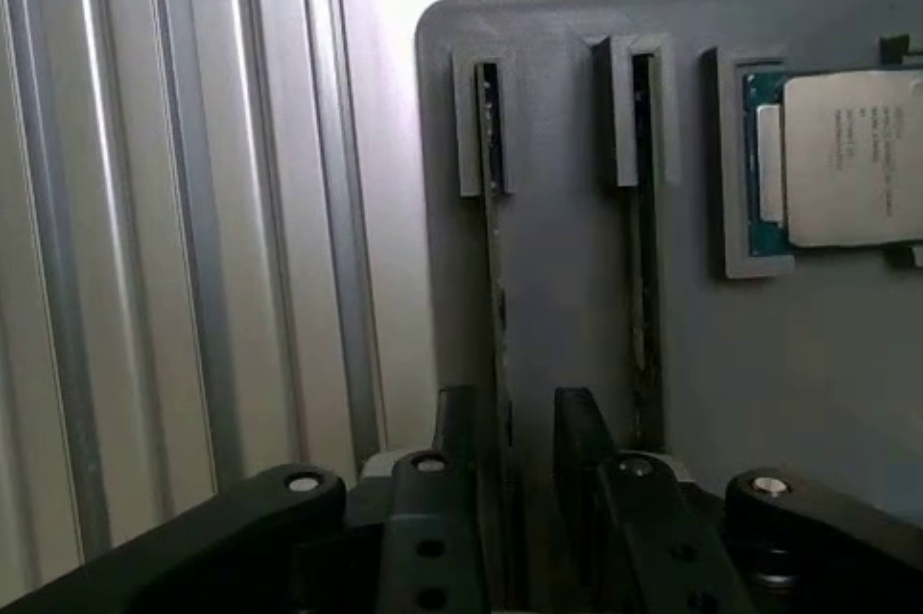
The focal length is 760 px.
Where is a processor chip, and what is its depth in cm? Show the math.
Position in the image: (860, 129)
Edges: (858, 72), (864, 245)
Span in pixels = √((864 - 858)² + (245 - 72)²) = 173 px
Physical span ≈ 4.2 cm
Depth = focal length · physical span / span in pixels = 760 · 4.2 / 173 = 18.5 cm
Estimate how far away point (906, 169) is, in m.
0.18
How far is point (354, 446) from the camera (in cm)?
20.7
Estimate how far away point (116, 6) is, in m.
0.20
